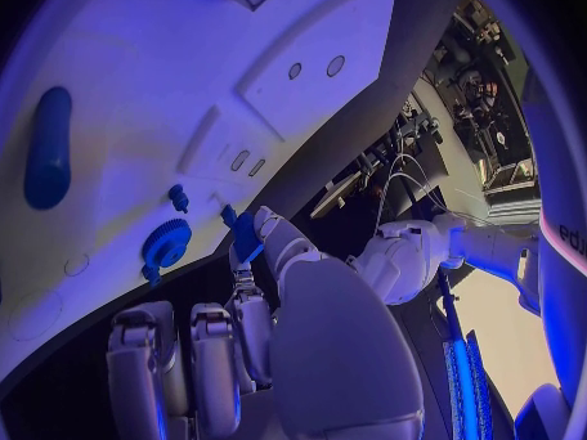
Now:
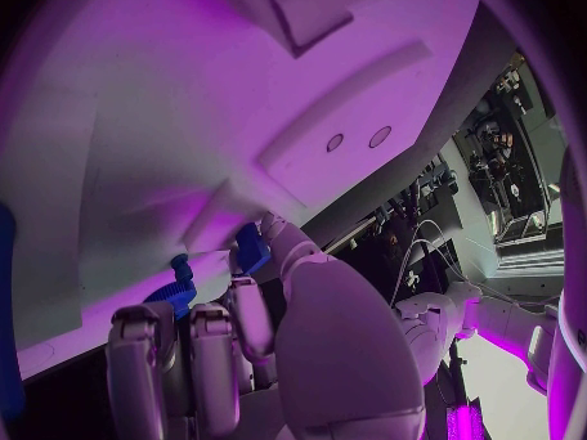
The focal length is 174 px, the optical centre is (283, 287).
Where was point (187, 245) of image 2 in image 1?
[182, 170]
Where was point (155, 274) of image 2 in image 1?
[154, 208]
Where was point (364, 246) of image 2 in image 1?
[352, 202]
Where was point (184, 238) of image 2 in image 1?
[180, 165]
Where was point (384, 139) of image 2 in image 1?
[340, 68]
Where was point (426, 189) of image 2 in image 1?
[410, 139]
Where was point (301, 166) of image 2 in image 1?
[271, 93]
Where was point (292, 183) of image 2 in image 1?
[265, 109]
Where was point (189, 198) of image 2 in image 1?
[185, 124]
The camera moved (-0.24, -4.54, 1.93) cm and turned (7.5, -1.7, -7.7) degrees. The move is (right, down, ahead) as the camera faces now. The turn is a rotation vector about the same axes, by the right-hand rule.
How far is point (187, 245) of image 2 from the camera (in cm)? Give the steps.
Match in image 1: (182, 170)
Lens distortion: too large to triangulate
Depth by eye ~ 10.3 cm
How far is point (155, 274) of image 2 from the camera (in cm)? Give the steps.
Match in image 1: (154, 208)
Lens distortion: too large to triangulate
Depth by eye ~ 11.3 cm
